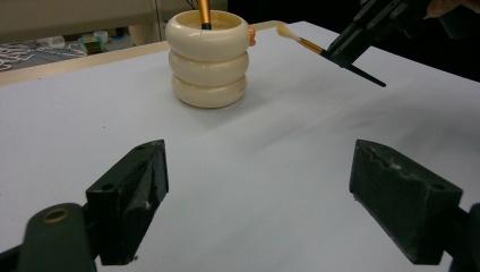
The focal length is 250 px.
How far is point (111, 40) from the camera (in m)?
2.159
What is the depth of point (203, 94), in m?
0.304
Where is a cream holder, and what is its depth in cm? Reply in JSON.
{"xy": [207, 53], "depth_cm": 26.9}
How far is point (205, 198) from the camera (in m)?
0.221
